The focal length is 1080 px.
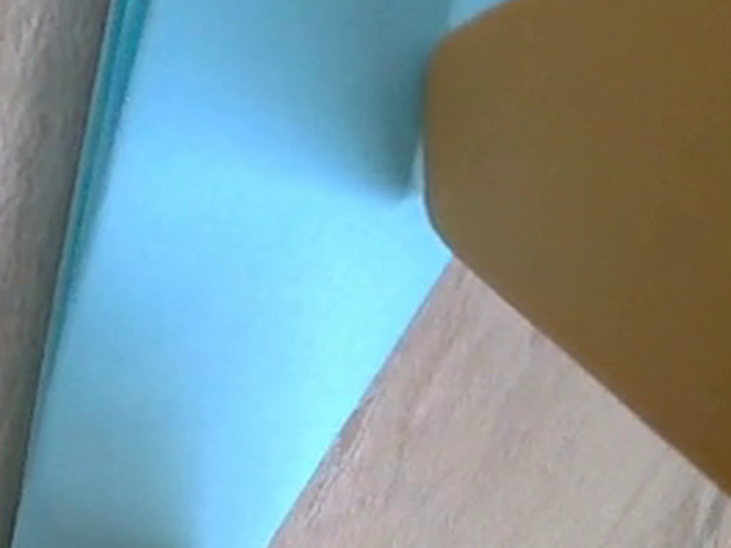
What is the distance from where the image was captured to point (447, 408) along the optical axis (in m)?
0.132

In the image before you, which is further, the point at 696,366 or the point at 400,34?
the point at 400,34

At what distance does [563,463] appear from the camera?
0.167m

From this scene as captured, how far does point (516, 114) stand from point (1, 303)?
3.7cm

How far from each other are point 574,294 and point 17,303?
3.7 cm

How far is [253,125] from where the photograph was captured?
8.4 cm

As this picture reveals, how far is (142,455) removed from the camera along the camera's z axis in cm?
8.3

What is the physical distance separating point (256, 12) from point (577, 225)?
0.030 m

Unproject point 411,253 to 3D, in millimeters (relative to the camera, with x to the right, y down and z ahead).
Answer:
(4, -2, 103)

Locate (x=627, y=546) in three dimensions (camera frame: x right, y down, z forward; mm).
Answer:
(45, 48, 202)

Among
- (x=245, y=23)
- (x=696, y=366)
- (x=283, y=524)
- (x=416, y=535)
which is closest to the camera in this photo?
(x=696, y=366)

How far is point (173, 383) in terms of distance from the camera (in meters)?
0.084

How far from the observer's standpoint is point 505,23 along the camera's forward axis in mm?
76

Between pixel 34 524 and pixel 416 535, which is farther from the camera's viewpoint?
pixel 416 535

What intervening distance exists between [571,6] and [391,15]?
0.091 ft

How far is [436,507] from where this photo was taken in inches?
5.30

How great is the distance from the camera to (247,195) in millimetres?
85
